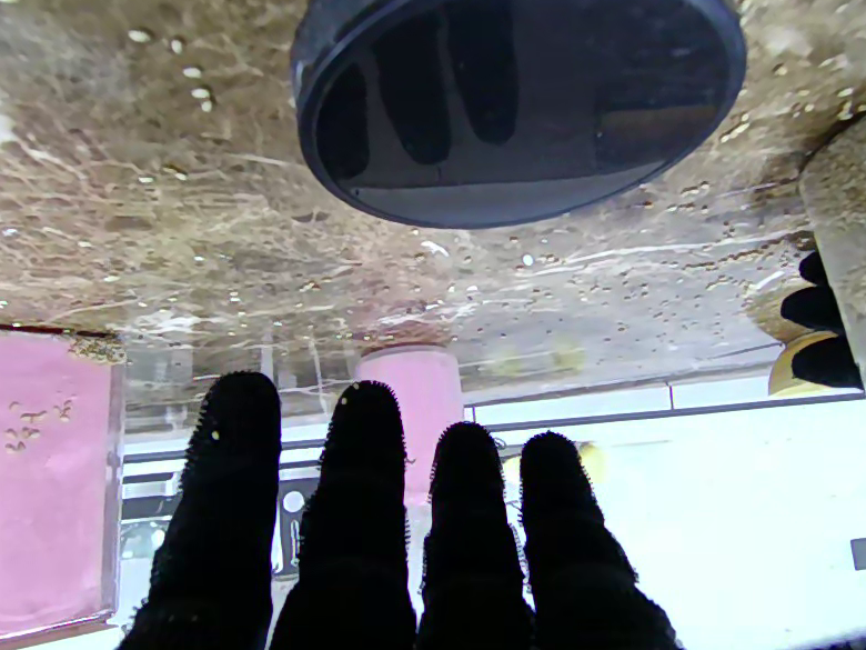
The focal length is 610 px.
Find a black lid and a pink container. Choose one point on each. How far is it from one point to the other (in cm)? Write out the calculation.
Black lid: at (521, 46), depth ≈ 9.9 cm
Pink container: at (18, 573), depth ≈ 20.6 cm
Difference across the image ≈ 21.3 cm
Depth difference = 20.6 − 9.9 = 10.7 cm
Straight-line distance = √(difference across the image² + depth difference²) = √(21.3² + 10.7²) = 23.8 cm
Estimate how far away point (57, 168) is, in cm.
13.5
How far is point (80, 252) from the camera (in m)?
0.173
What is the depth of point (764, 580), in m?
0.679
